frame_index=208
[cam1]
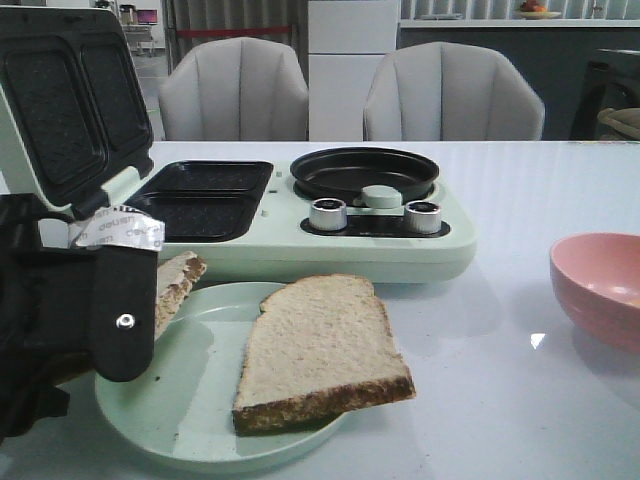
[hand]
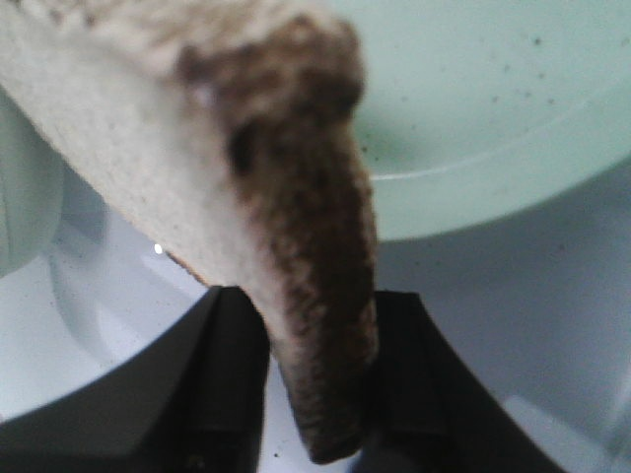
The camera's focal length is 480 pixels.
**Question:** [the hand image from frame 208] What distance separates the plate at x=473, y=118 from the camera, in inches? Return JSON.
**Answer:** {"estimate_in": 4.0}

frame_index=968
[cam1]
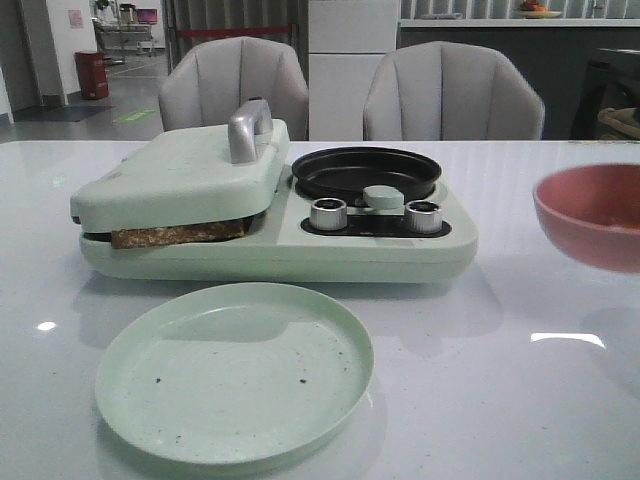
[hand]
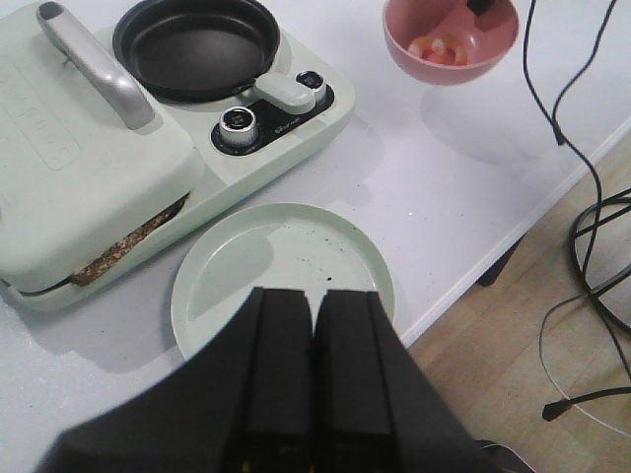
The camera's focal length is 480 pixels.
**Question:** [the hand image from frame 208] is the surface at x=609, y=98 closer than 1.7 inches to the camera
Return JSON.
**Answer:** {"estimate": false}

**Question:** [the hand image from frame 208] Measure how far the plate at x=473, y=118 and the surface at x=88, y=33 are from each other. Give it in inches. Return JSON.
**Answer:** {"estimate_in": 2.9}

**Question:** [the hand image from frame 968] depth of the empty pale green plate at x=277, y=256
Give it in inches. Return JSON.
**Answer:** {"estimate_in": 17.3}

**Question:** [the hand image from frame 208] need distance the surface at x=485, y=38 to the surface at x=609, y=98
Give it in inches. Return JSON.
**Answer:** {"estimate_in": 1.0}

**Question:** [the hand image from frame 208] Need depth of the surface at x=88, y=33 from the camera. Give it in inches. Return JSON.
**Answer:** {"estimate_in": 3.2}

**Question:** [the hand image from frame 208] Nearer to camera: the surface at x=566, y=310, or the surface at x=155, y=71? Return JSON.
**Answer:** {"estimate": "surface at x=155, y=71"}

